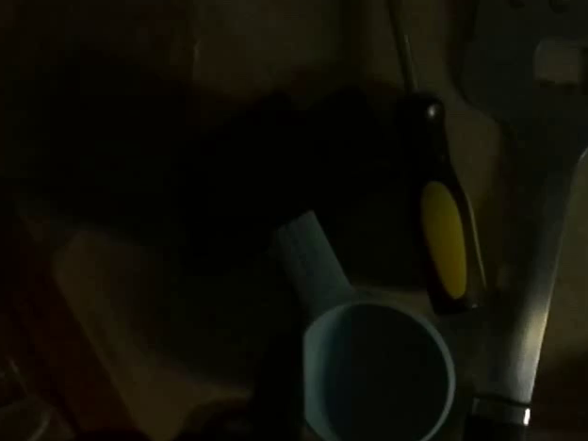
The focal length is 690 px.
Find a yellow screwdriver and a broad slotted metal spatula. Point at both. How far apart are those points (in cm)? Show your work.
Yellow screwdriver: at (446, 211), depth ≈ 28.6 cm
Broad slotted metal spatula: at (583, 4), depth ≈ 28.7 cm
Difference across the image ≈ 10.4 cm
Depth difference = 28.7 - 28.6 = 0.1 cm
Straight-line distance = √(difference across the image² + depth difference²) = √(10.4² + 0.1²) = 10.4 cm
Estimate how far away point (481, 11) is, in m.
0.297
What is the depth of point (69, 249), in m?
0.355
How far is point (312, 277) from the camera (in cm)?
28.9
